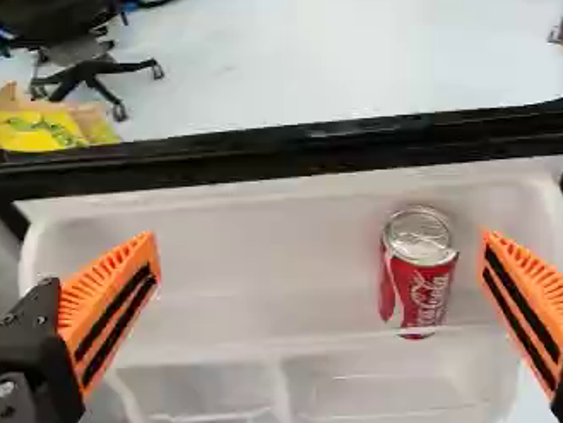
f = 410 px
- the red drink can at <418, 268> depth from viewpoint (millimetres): 280
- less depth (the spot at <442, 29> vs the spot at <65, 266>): spot at <65, 266>
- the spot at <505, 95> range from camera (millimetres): 1560
